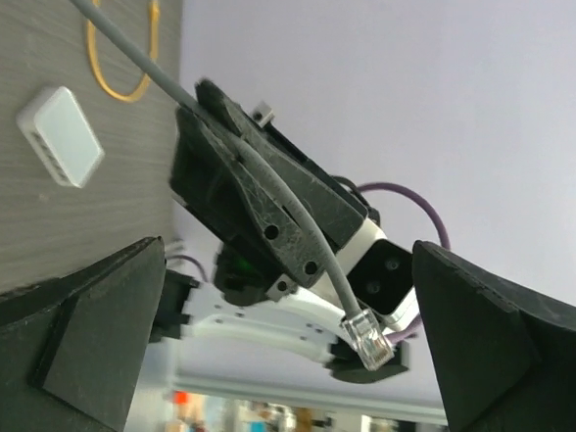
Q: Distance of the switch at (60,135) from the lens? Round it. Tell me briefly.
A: It's 47 centimeters away.
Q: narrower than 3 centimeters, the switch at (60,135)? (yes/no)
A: no
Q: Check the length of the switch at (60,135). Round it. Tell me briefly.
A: It's 11 centimeters long.
